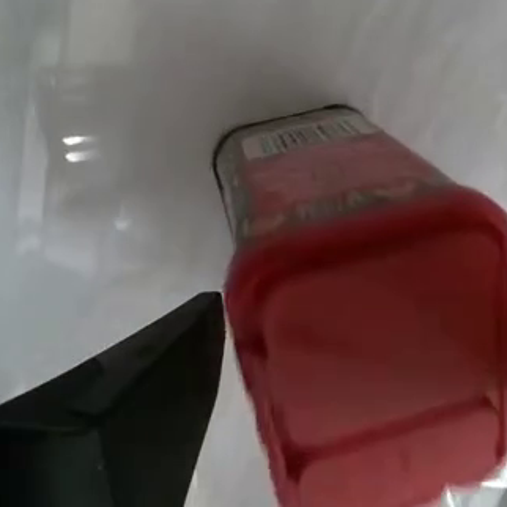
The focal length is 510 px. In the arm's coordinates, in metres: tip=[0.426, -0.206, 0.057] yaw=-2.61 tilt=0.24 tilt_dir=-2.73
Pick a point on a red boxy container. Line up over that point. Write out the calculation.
Red boxy container: pixel (351, 277)
Going straight down, the gripper lands at: (370, 312)
Offset right in the image ≈ -0.011 m
Offset up in the image ≈ 0.021 m
Image right, in the arm's axes = (cos(yaw), sin(yaw)) = (cos(-2.61), sin(-2.61)) = (-0.862, -0.507)
Image up, in the arm's axes = (-sin(yaw), cos(yaw)) = (0.507, -0.862)
Move = offset right · image right + offset up · image up = -0.011 · (-0.862, -0.507) + 0.021 · (0.507, -0.862) = (0.020, -0.013) m
Goal = tip + move = (0.426, -0.206) + (0.020, -0.013) = (0.446, -0.219) m
Distance to move = √(0.020² + (-0.013)²) = 0.024 m
Lined up already (within 0.02 m)? 0.024 ≥ 0.02, so no
